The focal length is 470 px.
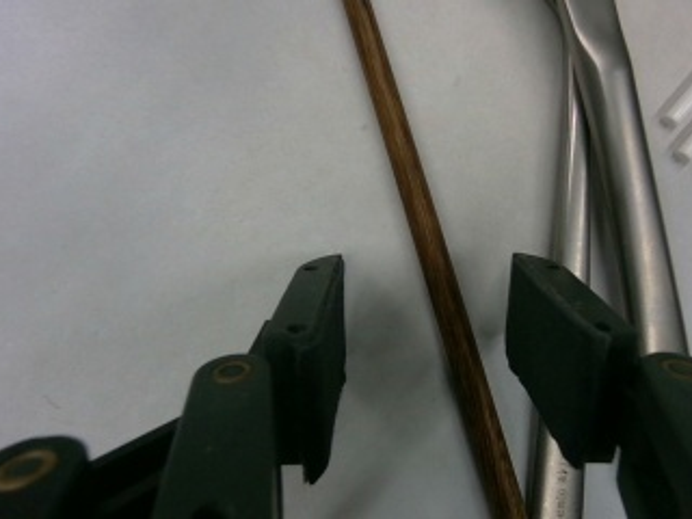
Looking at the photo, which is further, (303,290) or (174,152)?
(174,152)

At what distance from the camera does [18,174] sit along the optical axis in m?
0.110

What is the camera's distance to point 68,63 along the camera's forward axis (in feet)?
0.358

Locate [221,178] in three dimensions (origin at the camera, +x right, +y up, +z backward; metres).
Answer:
(-0.028, 0.019, -0.110)

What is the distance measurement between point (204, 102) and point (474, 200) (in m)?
0.066

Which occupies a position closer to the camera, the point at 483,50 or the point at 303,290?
the point at 303,290

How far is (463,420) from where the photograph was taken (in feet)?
0.367

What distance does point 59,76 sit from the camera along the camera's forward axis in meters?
0.109

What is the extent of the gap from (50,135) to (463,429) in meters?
0.116

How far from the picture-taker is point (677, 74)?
0.357 ft

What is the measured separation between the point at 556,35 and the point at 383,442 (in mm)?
107

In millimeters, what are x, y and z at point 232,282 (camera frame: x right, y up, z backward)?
(-26, -5, -111)

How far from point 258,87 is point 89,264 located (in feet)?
0.181

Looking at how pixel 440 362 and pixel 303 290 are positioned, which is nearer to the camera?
pixel 303 290

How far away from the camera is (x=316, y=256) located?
111 mm

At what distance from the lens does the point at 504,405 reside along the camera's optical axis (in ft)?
0.366

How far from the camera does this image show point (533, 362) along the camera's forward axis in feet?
0.272
